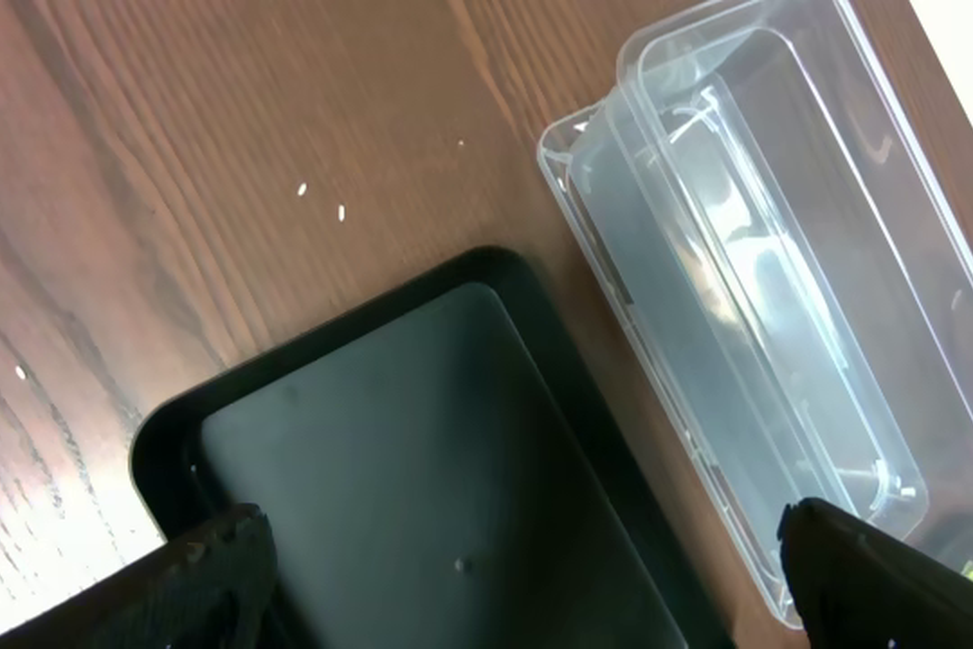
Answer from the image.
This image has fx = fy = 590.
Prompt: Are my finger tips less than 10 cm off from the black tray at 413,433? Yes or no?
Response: no

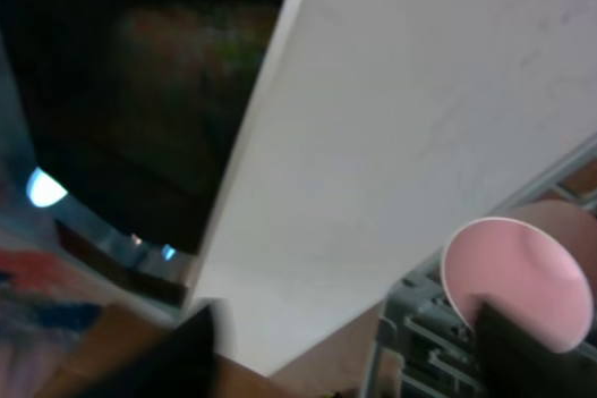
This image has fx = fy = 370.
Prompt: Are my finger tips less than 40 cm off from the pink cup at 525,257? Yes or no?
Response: yes

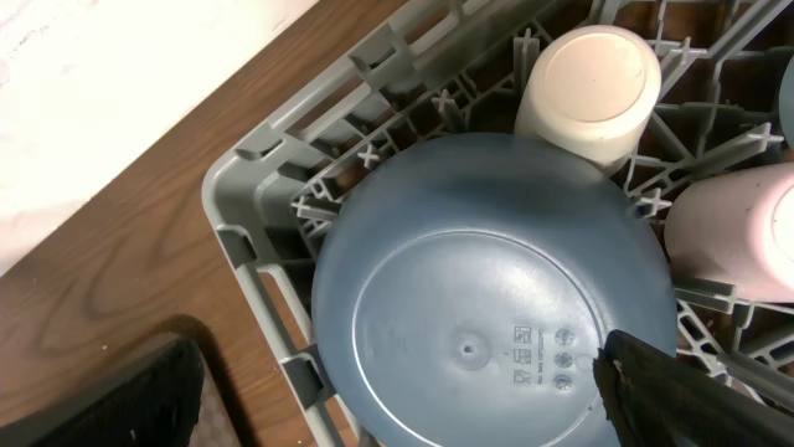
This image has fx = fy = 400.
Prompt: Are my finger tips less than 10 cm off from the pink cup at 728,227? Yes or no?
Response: no

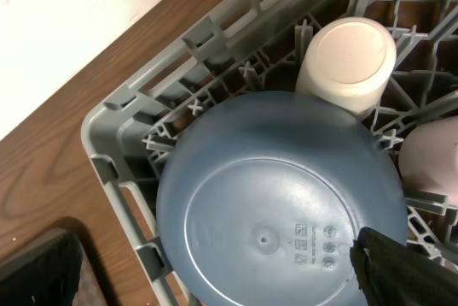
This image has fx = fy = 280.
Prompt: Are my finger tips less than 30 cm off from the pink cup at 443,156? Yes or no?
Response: yes

